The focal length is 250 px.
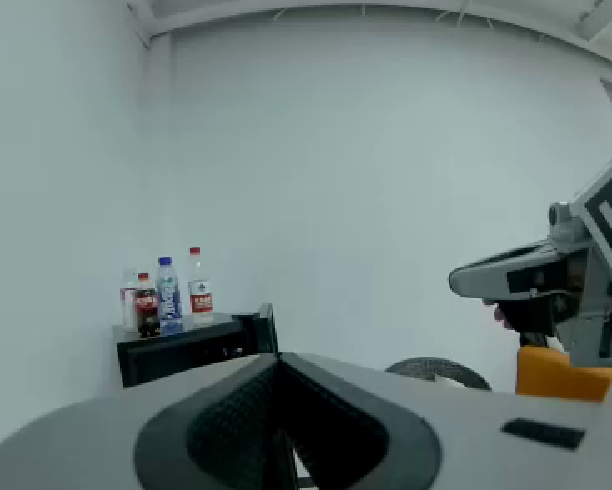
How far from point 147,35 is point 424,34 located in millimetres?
1858

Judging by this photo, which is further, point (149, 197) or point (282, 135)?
point (282, 135)

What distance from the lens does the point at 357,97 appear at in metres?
1.25

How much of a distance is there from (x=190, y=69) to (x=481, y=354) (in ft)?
7.50

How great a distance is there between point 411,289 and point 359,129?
845 millimetres

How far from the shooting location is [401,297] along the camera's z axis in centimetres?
118.6

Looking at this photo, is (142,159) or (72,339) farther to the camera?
(142,159)

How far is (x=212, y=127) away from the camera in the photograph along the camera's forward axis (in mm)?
1164

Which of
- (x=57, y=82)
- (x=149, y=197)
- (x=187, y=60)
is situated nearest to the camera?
(x=57, y=82)

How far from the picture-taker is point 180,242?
109.7 cm

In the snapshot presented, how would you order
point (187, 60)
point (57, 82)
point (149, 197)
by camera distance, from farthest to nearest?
point (187, 60), point (149, 197), point (57, 82)

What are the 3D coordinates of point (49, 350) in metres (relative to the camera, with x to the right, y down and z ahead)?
(-0.684, 0.314, 0.458)

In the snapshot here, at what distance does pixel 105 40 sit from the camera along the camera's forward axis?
720 mm

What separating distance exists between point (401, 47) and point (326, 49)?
1.659 feet

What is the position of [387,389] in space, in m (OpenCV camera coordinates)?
(0.029, 0.050, 0.081)

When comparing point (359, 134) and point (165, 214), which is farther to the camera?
point (359, 134)

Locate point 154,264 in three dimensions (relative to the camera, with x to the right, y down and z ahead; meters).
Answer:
(-0.683, 0.098, 1.017)

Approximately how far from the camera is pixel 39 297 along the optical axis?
45.6 cm

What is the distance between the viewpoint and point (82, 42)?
0.58m

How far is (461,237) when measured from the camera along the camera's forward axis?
4.069 ft

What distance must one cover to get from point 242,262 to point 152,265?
41.9cm

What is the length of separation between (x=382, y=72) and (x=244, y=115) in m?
0.86

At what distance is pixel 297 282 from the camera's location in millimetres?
1147
